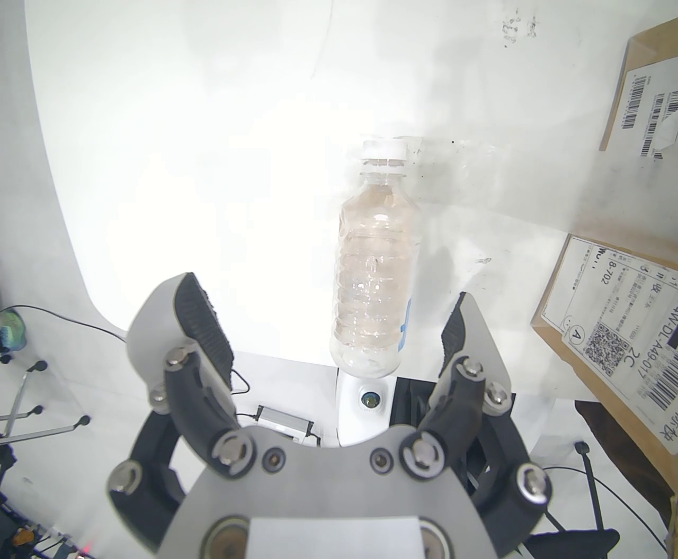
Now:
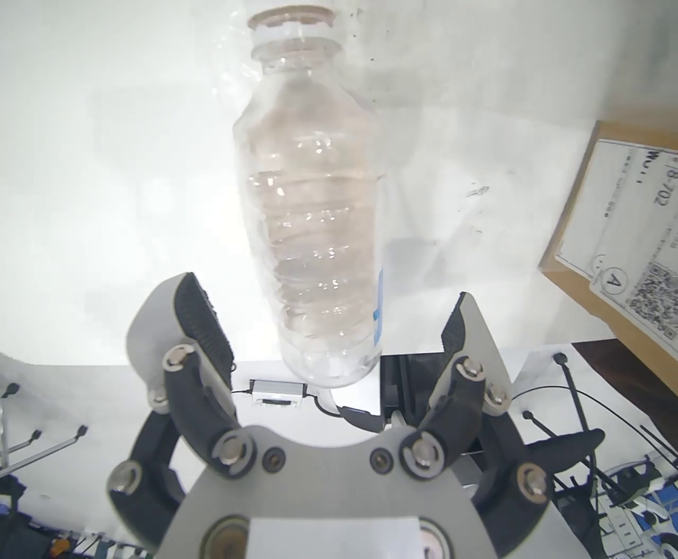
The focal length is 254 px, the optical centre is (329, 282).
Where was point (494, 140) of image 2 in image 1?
[495, 229]
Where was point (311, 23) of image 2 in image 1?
[393, 166]
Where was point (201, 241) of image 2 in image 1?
[289, 263]
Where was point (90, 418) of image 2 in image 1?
[95, 409]
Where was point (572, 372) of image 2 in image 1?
[593, 463]
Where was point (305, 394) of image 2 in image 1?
[309, 432]
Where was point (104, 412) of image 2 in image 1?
[113, 408]
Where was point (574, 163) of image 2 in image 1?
[555, 250]
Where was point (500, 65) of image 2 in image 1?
[501, 186]
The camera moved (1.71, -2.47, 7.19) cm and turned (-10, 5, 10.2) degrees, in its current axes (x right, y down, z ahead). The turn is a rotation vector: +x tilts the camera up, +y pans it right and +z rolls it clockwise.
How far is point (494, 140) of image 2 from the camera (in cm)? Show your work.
Match in image 1: (495, 229)
Lens distortion: too large to triangulate
Estimated depth: about 13.3 cm
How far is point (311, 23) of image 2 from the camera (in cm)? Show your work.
Match in image 1: (393, 166)
Lens distortion: too large to triangulate
Estimated depth: about 7.3 cm
